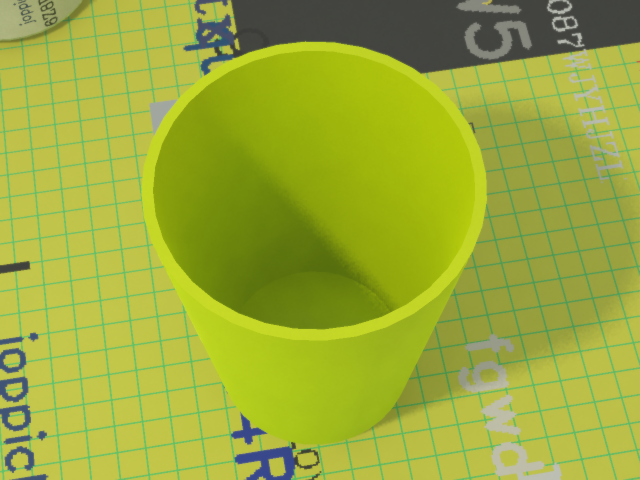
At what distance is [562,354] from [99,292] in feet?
0.507

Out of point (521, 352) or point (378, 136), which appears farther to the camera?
point (521, 352)

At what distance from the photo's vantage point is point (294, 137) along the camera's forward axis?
41.7cm

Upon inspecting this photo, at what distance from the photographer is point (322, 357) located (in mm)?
361

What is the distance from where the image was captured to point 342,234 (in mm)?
456

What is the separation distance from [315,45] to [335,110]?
0.025 metres

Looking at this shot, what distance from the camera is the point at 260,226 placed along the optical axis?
0.447m

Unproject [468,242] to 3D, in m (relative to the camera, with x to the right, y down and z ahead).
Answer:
(0.037, 0.001, 0.360)

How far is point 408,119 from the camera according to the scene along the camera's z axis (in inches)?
15.61

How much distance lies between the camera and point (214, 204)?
419 mm

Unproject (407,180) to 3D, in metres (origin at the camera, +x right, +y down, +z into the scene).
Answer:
(0.025, -0.017, 0.416)

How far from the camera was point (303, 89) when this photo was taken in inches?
15.78

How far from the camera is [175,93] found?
1.687 ft

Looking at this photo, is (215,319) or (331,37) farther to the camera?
(331,37)

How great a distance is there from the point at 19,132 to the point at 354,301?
0.136 meters

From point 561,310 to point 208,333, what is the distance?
0.145 m

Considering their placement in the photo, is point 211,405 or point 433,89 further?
point 211,405
